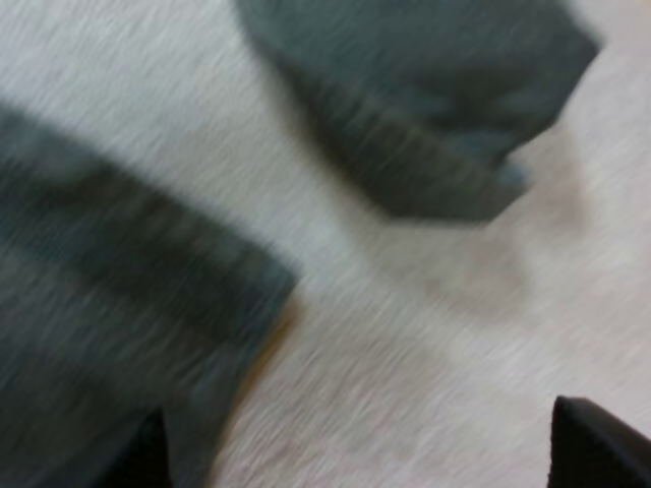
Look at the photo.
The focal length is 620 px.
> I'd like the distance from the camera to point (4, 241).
0.207 meters.
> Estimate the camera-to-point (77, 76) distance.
0.227 meters.
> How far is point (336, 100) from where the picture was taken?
0.254 meters.
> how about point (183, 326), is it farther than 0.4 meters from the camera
No.
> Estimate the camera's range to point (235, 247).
0.242 meters.
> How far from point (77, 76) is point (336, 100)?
0.098 meters.
